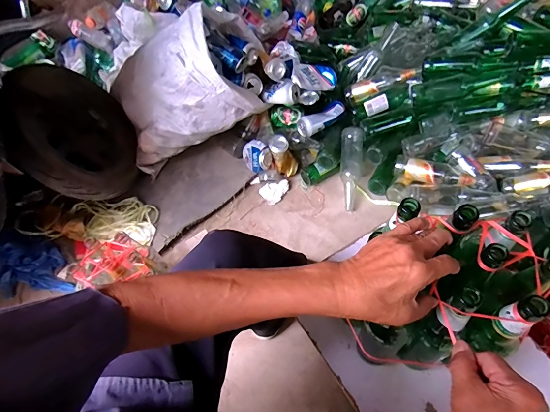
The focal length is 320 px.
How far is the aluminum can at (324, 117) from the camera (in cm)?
105.8
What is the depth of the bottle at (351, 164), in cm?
107.5
